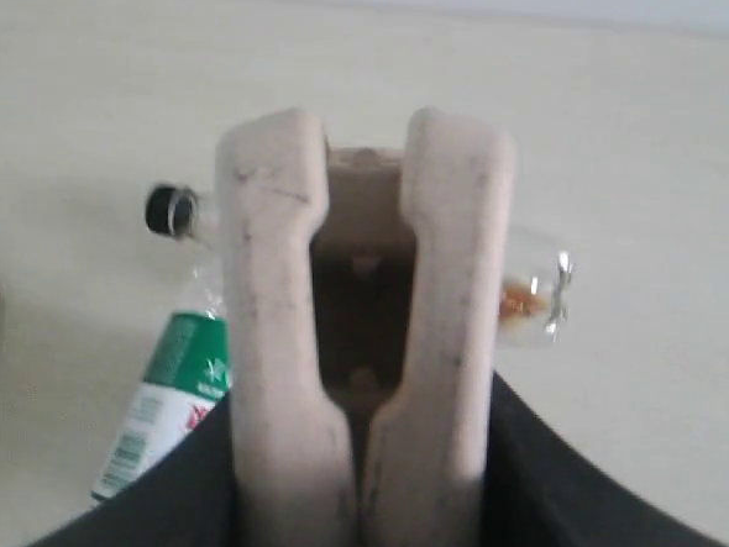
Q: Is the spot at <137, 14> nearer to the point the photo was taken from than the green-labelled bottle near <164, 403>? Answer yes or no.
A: No
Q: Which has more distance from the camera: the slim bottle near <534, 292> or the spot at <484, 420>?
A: The slim bottle near <534, 292> is the more distant one.
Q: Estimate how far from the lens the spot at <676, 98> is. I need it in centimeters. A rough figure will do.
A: 41 centimeters.
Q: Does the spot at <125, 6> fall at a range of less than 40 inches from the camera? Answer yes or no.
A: Yes
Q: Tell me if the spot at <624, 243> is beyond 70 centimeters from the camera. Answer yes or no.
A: No
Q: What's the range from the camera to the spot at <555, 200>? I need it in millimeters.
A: 385 millimeters, roughly.
